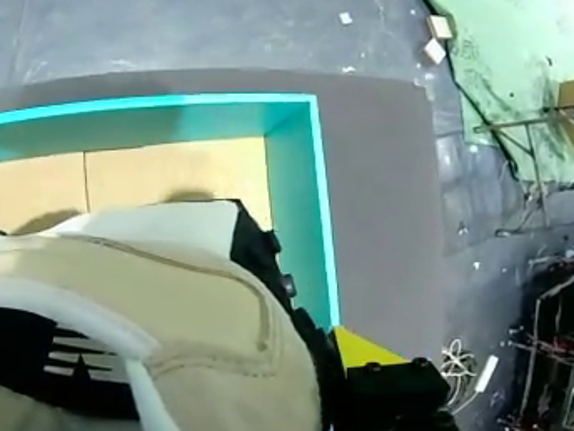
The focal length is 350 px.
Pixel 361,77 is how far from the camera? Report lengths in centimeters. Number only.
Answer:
46.9
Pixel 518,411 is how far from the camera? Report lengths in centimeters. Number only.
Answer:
186.2
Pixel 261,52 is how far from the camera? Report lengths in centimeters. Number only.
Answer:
122.0
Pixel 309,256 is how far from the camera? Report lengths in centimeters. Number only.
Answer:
33.0
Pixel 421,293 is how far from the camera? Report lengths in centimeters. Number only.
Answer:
51.4
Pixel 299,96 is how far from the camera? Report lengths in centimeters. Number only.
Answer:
28.5
